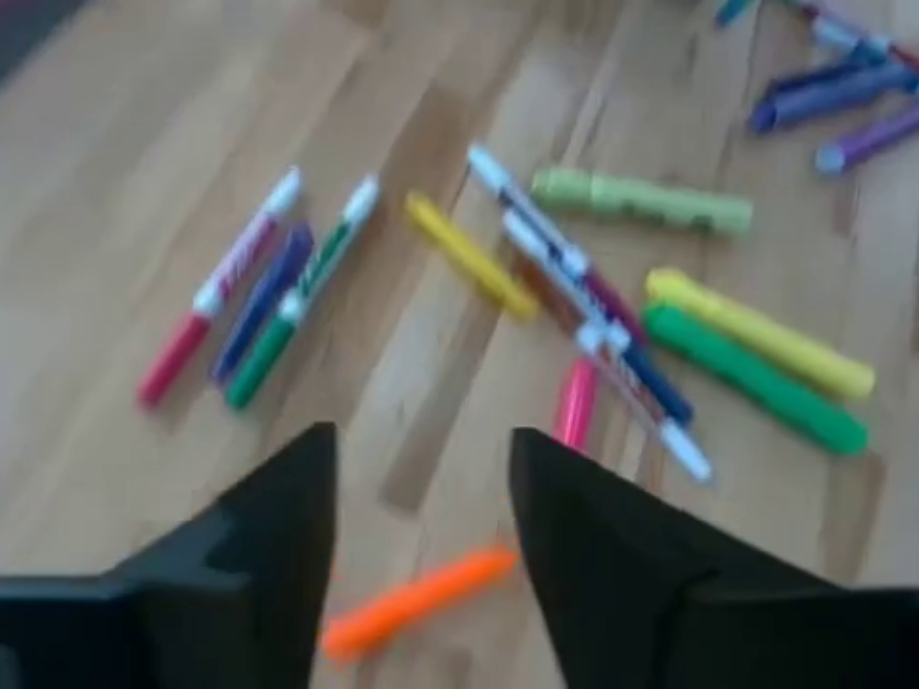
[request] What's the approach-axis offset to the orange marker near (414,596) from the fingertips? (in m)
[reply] I'd say 0.106 metres.
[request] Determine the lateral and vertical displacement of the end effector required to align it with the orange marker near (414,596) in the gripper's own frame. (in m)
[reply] Shift 0.003 metres right and 0.124 metres down.
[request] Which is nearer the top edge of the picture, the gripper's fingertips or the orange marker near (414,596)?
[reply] The gripper's fingertips are nearer the top of the picture than the orange marker near (414,596).
